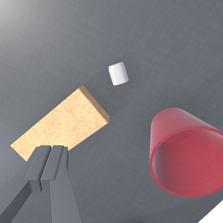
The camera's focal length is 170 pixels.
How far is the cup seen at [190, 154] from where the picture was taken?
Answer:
Roughly 9 inches.
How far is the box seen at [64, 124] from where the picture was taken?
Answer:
Roughly 9 inches.
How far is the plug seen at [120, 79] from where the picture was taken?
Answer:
Roughly 9 inches.
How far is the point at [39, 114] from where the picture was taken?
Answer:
Roughly 10 inches.
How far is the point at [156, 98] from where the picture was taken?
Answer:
Roughly 9 inches.
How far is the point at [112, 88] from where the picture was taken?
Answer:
Roughly 9 inches.
